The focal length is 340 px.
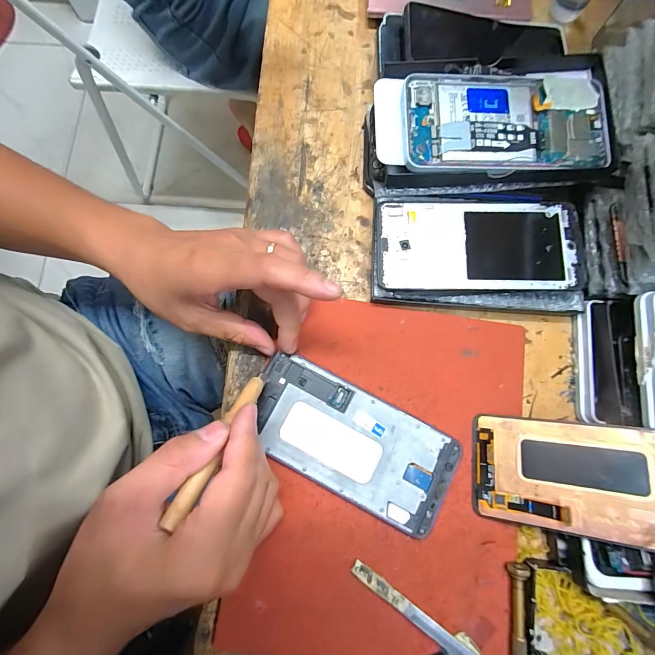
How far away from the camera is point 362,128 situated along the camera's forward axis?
31.9 cm

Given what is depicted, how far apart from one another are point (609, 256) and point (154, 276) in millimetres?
335

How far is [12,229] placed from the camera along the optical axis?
0.870ft

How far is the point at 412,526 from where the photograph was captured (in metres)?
0.238

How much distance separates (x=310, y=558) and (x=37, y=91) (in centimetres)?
156.1

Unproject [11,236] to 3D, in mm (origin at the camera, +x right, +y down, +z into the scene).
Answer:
(-249, -72, 271)

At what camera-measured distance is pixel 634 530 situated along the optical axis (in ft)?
0.677

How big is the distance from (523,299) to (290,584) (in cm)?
27.1

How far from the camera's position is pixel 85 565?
0.165 m

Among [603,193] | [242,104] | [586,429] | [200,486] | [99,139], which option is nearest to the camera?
[200,486]

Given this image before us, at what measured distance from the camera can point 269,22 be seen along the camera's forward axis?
0.341m

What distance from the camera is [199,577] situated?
6.28 inches

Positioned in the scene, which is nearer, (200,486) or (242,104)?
(200,486)

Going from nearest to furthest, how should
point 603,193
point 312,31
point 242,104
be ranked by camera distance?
point 603,193 → point 312,31 → point 242,104

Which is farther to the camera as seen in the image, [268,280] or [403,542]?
[403,542]

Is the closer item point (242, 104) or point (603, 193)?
point (603, 193)

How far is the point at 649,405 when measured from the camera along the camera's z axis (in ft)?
0.739

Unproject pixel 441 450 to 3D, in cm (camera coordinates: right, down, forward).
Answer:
(8.3, 8.9, 25.1)

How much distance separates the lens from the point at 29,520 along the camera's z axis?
227mm

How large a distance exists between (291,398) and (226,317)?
7.6 centimetres

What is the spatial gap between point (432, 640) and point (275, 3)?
0.555m

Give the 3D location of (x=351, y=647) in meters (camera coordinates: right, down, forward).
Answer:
(0.016, 0.211, 0.227)

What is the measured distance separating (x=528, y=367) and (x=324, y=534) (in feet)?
0.663
